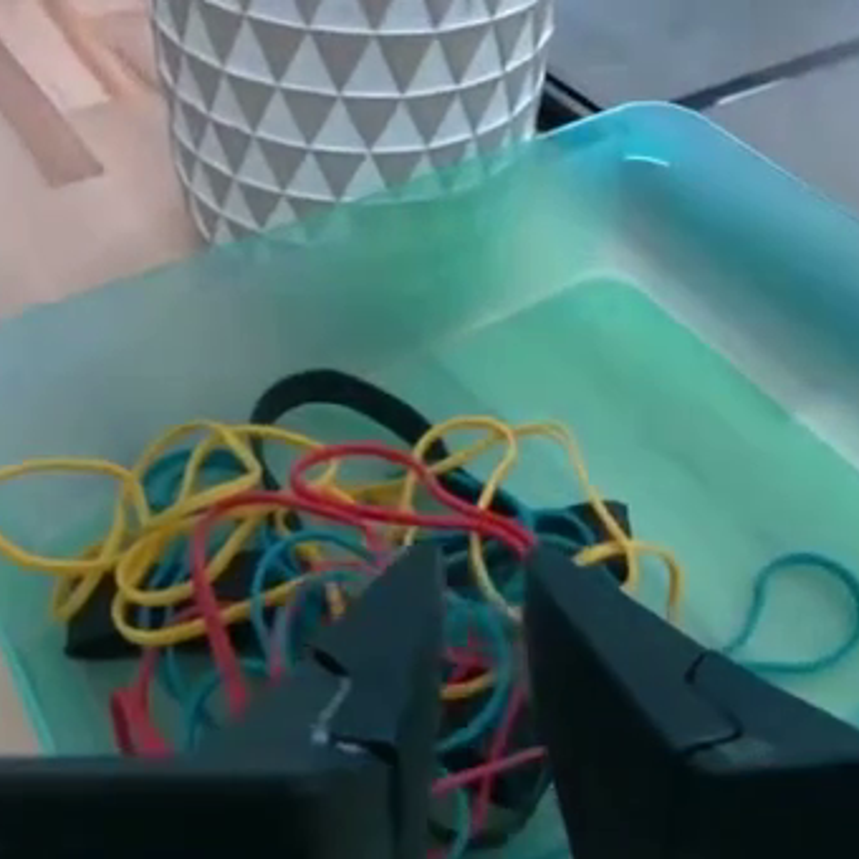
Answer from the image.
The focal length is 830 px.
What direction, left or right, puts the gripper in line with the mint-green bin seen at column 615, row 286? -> right
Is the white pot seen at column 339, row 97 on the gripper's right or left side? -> left
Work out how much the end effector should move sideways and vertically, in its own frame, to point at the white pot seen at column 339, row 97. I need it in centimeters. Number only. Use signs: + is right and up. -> -3.4, 6.7
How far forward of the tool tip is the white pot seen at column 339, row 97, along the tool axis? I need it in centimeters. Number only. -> 15.0
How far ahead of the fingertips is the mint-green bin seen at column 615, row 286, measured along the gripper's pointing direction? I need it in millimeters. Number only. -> 224
